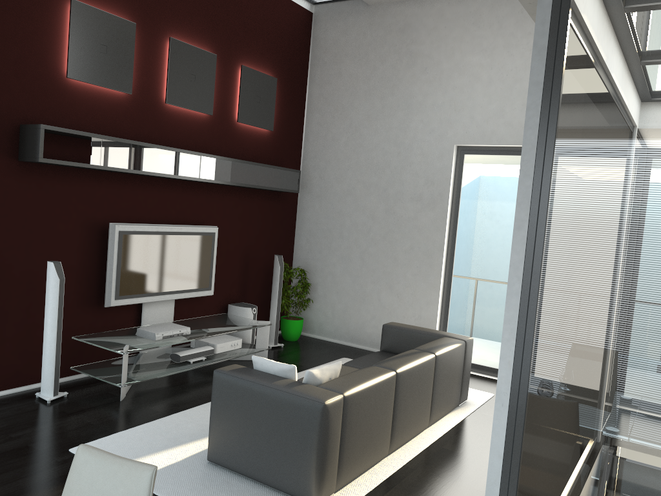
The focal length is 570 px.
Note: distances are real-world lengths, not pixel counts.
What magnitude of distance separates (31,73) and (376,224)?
426cm

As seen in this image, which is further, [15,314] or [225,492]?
[15,314]

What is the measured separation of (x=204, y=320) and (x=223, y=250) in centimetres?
93

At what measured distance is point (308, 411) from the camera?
11.2 feet

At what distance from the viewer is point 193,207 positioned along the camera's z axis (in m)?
6.49

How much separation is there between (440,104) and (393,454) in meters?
4.34

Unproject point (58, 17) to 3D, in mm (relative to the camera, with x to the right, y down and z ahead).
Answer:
(-2342, -1986, 4927)

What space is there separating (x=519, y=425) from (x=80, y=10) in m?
4.96

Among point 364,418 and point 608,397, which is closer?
point 608,397

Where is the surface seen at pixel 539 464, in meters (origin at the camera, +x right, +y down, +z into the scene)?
(0.74, 0.76, 2.02)

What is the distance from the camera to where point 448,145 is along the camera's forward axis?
694 centimetres

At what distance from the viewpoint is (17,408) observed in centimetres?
459

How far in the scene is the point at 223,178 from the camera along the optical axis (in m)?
6.41

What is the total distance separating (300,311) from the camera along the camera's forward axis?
7.61 m

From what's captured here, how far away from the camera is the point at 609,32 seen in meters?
1.89

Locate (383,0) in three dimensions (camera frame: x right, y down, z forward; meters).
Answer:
(0.68, -3.15, 7.30)

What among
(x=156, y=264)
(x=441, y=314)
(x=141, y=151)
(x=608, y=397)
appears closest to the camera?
(x=608, y=397)

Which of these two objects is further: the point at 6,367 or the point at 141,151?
the point at 141,151

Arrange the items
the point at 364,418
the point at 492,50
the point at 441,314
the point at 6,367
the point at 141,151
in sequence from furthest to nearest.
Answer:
the point at 441,314 → the point at 492,50 → the point at 141,151 → the point at 6,367 → the point at 364,418

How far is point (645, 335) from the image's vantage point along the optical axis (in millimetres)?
1839

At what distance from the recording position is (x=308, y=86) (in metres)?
8.02

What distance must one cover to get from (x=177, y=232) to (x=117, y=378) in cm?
166

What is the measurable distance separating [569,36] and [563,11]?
0.09 meters
